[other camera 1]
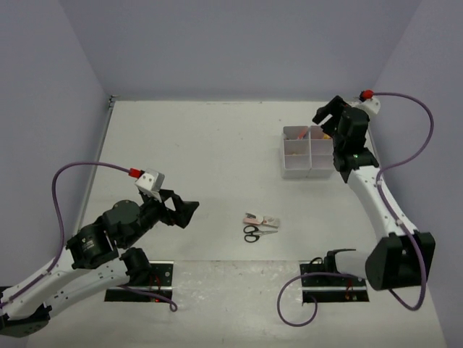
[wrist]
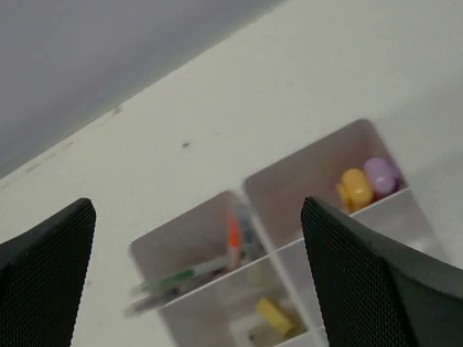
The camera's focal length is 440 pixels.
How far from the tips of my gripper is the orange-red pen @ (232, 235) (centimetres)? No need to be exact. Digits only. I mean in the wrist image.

18

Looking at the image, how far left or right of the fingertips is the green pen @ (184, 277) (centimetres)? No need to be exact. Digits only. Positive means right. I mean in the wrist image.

-1

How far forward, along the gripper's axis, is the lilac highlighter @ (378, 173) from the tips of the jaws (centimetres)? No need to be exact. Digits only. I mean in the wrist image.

8

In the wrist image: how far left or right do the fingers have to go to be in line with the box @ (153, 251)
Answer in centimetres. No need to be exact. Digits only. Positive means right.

-3

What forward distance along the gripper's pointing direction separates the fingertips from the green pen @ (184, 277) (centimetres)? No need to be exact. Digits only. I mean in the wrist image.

5

